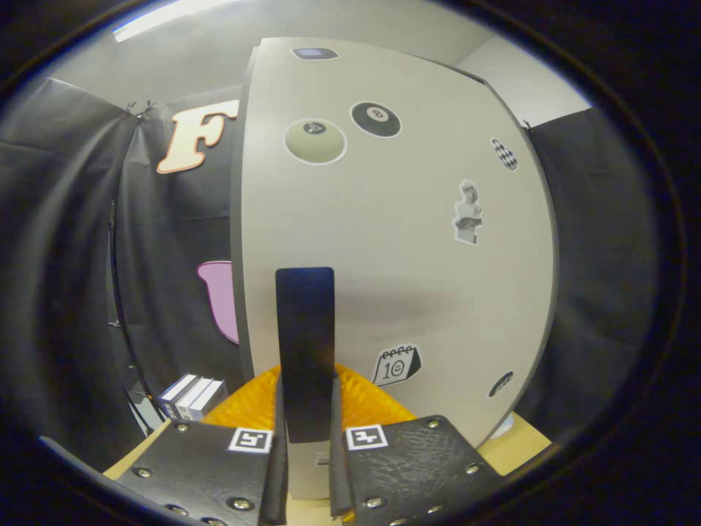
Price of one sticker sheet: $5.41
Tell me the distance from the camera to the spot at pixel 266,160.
0.147 m
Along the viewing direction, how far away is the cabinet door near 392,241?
0.172 m
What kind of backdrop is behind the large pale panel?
Black curtains or sheets
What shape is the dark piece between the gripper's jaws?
A tall, narrow rectangle
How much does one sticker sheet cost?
$5.41
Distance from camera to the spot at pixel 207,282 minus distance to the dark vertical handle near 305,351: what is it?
0.449 m
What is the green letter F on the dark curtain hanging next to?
The letter F is cream-colored, not green; it's beside the big pale panel.
